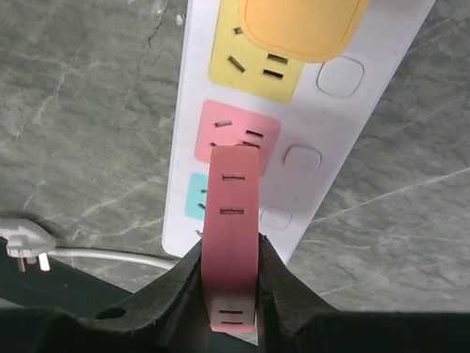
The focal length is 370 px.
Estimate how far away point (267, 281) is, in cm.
9.5
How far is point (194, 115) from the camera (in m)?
0.157
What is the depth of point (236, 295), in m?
0.109
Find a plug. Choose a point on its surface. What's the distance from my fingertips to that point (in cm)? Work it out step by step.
Where the fingertips would meet: at (233, 243), depth ≈ 14.9 cm
Plug: at (30, 242), depth ≈ 27.8 cm
Forward = object depth − fingertip depth = 27.8 − 14.9 = 12.9 cm
Right of the fingertips ≈ -16.1 cm
Down from the fingertips ≈ 1.5 cm
Total distance = √(forward² + right² + down²) = √(12.9² + (-16.1)² + 1.5²) = 20.7 cm
